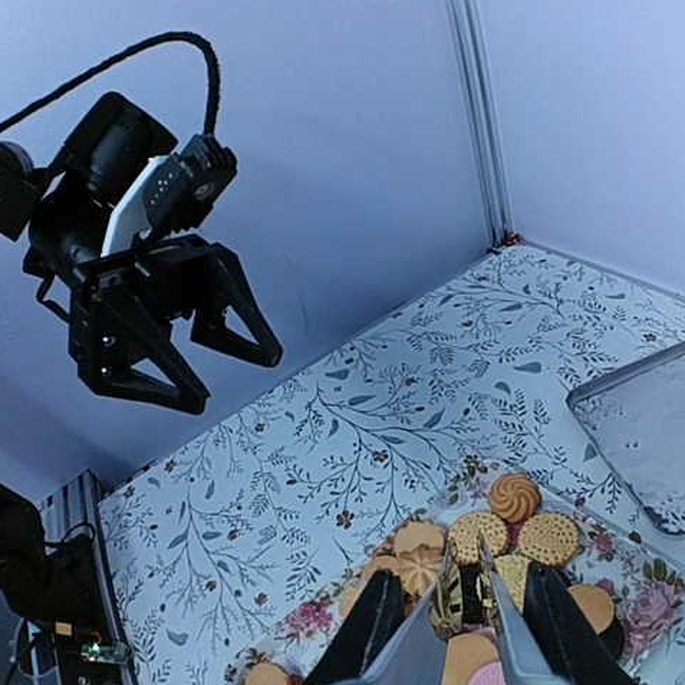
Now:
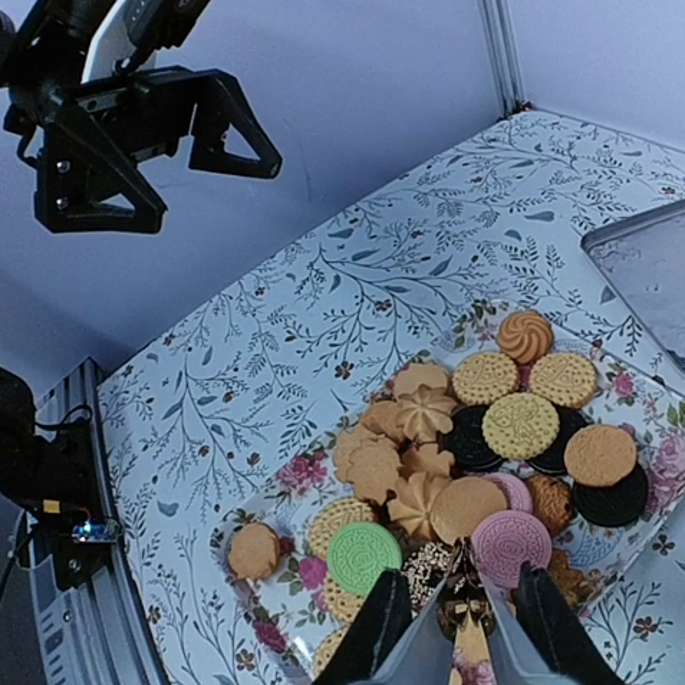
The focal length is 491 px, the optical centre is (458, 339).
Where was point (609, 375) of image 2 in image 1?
[591, 534]
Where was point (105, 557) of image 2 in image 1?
[115, 678]
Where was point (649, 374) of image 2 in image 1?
[628, 531]
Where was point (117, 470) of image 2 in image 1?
[122, 592]
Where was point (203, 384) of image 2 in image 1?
[207, 518]
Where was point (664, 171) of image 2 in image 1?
[645, 316]
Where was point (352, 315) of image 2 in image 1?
[351, 463]
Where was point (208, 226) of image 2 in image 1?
[208, 354]
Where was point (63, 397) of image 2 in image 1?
[63, 507]
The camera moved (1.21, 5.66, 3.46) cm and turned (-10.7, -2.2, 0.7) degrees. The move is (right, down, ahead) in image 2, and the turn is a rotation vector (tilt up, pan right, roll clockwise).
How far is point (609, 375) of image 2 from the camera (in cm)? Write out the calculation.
Match in image 1: (591, 534)
Lens distortion: too large to triangulate
Depth by eye ≈ 33.0 cm
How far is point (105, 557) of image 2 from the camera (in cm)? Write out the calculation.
Match in image 1: (115, 678)
Lens distortion: too large to triangulate
Depth by eye ≈ 30.7 cm
